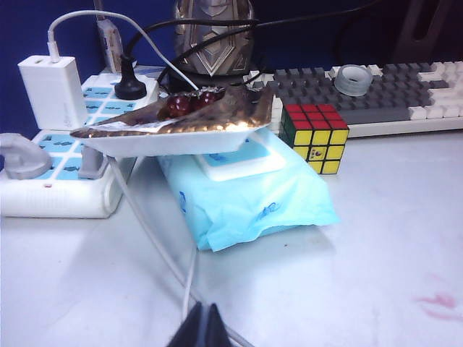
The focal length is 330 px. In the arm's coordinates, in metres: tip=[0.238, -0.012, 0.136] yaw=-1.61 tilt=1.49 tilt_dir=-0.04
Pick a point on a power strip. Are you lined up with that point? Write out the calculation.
Power strip: pixel (56, 194)
Going straight down, the gripper lands: below the picture
Gap right in the picture ≈ -0.139 m
Gap up in the picture ≈ 0.157 m
Picture right, in the arm's axes = (cos(yaw), sin(yaw)) = (cos(-1.61), sin(-1.61)) = (-0.039, -0.999)
Picture up, in the arm's axes = (-sin(yaw), cos(yaw)) = (0.999, -0.039)
Move = gap right × picture right + gap up × picture up = -0.139 × (-0.039, -0.999) + 0.157 × (0.999, -0.039) = (0.162, 0.133) m
Target = tip + move = (0.238, -0.012) + (0.162, 0.133) = (0.400, 0.121) m
Length of the move = √(0.162² + 0.133²) = 0.210 m
Lined up (within 0.02 m)? 0.210 ≥ 0.02, so no
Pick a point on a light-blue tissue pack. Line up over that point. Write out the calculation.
Light-blue tissue pack: pixel (230, 212)
Going straight down, the gripper lands: below the picture
Gap right in the picture ≈ 0.003 m
Gap up in the picture ≈ 0.130 m
Picture right, in the arm's axes = (cos(yaw), sin(yaw)) = (cos(-1.61), sin(-1.61)) = (-0.039, -0.999)
Picture up, in the arm's axes = (-sin(yaw), cos(yaw)) = (0.999, -0.039)
Move = gap right × picture right + gap up × picture up = 0.003 × (-0.039, -0.999) + 0.130 × (0.999, -0.039) = (0.130, -0.008) m
Target = tip + move = (0.238, -0.012) + (0.130, -0.008) = (0.368, -0.020) m
Length of the move = √(0.130² + (-0.008)²) = 0.130 m
Already lined up (within 0.02 m)? 0.130 ≥ 0.02, so no
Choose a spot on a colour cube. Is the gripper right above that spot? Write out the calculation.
Colour cube: pixel (314, 130)
Going straight down, the gripper lands: below the picture
Gap right in the picture ≈ 0.081 m
Gap up in the picture ≈ 0.230 m
Picture right, in the arm's axes = (cos(yaw), sin(yaw)) = (cos(-1.61), sin(-1.61)) = (-0.039, -0.999)
Picture up, in the arm's axes = (-sin(yaw), cos(yaw)) = (0.999, -0.039)
Move = gap right × picture right + gap up × picture up = 0.081 × (-0.039, -0.999) + 0.230 × (0.999, -0.039) = (0.227, -0.090) m
Target = tip + move = (0.238, -0.012) + (0.227, -0.090) = (0.465, -0.102) m
Length of the move = √(0.227² + (-0.090)²) = 0.244 m
Lined up (within 0.02 m)? 0.244 ≥ 0.02, so no
